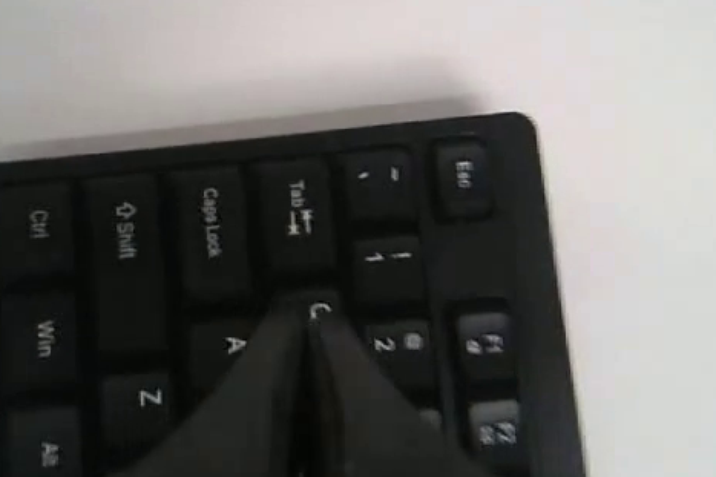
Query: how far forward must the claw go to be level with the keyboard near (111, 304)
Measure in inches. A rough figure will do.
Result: Estimated 2 inches.
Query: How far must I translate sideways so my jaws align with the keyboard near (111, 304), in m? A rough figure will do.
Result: 0.04 meters left or so.
